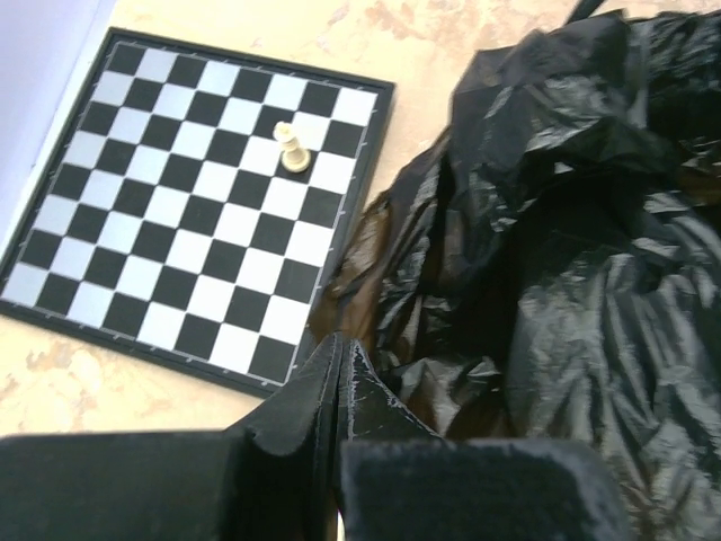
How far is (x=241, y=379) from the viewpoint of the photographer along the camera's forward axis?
376 millimetres

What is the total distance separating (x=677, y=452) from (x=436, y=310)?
77mm

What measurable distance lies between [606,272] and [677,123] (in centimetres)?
11.2

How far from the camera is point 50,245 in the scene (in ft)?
1.362

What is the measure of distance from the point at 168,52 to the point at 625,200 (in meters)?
0.471

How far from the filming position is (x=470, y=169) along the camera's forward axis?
137 mm

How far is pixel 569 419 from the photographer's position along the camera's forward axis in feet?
0.414

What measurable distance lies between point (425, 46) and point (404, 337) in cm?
40.6

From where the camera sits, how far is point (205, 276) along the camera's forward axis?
15.62 inches

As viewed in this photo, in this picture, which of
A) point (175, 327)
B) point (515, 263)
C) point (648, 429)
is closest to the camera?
point (648, 429)

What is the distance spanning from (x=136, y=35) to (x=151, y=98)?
0.081 meters

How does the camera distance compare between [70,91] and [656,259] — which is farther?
[70,91]

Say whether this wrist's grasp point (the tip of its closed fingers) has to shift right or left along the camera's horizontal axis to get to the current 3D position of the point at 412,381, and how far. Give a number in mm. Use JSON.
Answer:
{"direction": "right", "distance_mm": 23}

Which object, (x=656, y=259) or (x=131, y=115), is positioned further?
(x=131, y=115)

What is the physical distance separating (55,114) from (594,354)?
0.553 metres

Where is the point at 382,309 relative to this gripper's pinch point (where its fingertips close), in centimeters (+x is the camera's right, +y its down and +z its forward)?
(1.3, -1.3, -0.4)

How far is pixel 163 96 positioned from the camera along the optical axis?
0.441 meters

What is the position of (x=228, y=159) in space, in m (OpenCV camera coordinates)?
(-0.134, -0.110, 0.420)

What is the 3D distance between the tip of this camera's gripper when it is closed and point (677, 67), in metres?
0.174

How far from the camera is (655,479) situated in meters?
0.119

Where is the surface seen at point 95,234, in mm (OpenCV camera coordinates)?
(-259, -37, 413)

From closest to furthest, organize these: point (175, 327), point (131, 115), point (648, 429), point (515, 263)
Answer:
point (648, 429)
point (515, 263)
point (175, 327)
point (131, 115)

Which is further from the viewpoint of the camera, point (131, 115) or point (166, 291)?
point (131, 115)

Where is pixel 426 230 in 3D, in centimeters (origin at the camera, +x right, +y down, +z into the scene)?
(1.9, -1.4, 14.2)

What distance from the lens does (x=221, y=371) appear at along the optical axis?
14.89 inches

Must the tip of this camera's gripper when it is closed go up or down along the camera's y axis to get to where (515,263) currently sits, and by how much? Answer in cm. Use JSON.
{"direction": "up", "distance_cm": 2.8}

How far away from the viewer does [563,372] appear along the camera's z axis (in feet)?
0.427
